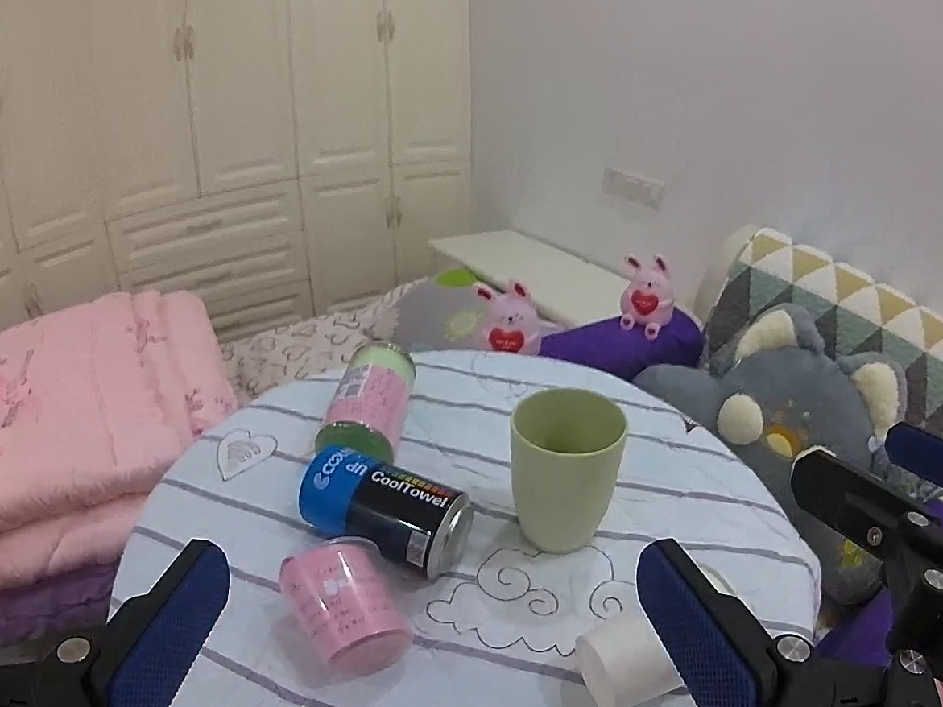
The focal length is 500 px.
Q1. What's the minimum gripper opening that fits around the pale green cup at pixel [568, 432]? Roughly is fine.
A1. 0.07 meters.

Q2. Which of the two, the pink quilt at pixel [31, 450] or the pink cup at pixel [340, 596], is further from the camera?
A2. The pink quilt.

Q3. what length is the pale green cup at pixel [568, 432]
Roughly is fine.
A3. 0.12 meters.

